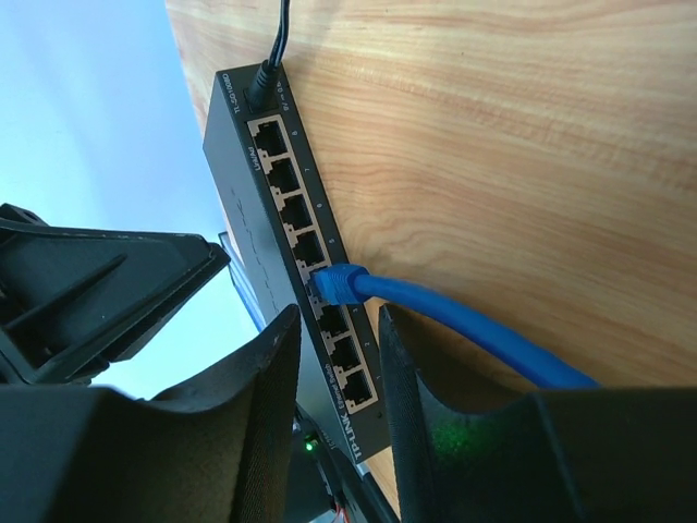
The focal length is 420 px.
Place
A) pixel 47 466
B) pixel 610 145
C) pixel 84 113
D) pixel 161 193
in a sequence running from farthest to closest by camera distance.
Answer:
pixel 161 193, pixel 84 113, pixel 610 145, pixel 47 466

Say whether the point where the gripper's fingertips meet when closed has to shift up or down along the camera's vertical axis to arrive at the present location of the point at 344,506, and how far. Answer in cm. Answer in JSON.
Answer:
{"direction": "down", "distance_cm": 15.3}

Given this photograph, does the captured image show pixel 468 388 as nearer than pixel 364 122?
Yes

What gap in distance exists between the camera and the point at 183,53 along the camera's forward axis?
13.42 inches

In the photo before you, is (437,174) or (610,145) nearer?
(610,145)

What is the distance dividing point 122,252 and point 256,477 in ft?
0.46

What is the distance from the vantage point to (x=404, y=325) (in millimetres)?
120

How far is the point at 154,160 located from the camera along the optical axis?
44.9 cm

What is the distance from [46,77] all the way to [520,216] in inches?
17.60

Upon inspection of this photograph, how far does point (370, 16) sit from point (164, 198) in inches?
16.92

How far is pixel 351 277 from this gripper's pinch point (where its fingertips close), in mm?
22

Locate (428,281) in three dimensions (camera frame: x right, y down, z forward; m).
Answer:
(0.024, 0.006, 0.118)

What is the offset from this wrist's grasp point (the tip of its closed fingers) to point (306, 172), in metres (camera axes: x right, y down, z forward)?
(-0.013, -0.053, 0.012)

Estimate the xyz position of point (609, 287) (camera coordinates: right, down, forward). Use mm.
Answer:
(43, 4, 67)

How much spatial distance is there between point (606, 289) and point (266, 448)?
0.07 m

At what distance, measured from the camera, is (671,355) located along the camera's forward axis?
0.06 metres

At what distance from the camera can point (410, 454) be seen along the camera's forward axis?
7.7 centimetres

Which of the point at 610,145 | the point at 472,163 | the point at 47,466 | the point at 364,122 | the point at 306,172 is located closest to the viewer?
the point at 47,466

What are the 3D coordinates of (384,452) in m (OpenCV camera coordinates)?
(0.021, 0.100, 0.217)

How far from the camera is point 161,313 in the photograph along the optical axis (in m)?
0.20

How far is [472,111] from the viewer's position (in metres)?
0.08

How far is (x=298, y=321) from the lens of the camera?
0.428ft

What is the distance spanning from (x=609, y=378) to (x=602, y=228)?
28 millimetres

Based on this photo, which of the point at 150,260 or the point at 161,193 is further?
the point at 161,193

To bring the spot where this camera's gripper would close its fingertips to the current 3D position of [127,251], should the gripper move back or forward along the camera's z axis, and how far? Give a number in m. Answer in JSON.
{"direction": "forward", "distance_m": 0.029}

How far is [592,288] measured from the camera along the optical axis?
70 millimetres
